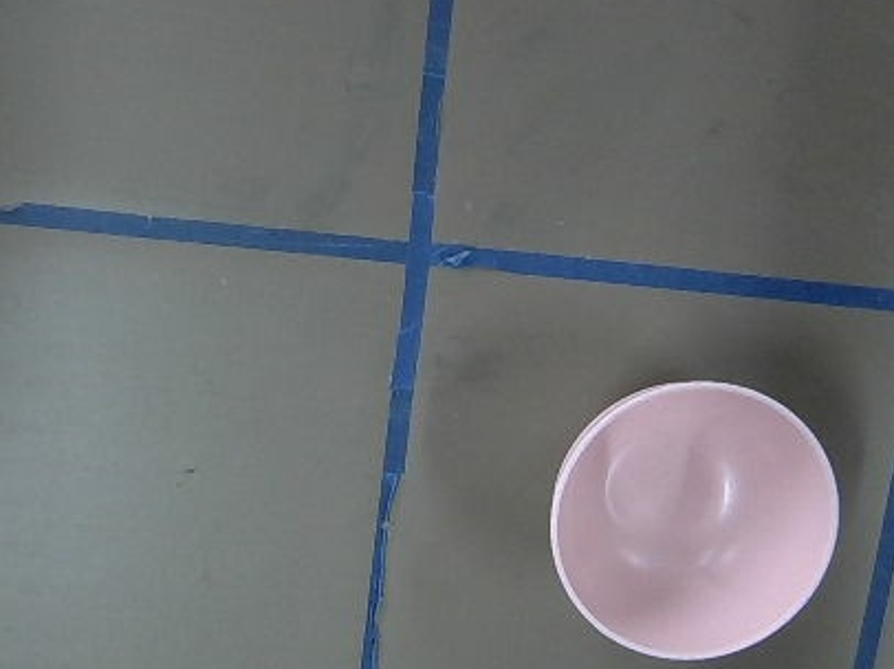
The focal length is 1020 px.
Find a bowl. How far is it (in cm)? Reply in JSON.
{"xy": [696, 505], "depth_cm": 47.4}
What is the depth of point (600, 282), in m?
0.46
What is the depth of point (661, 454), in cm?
47.0
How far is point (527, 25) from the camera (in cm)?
43.5
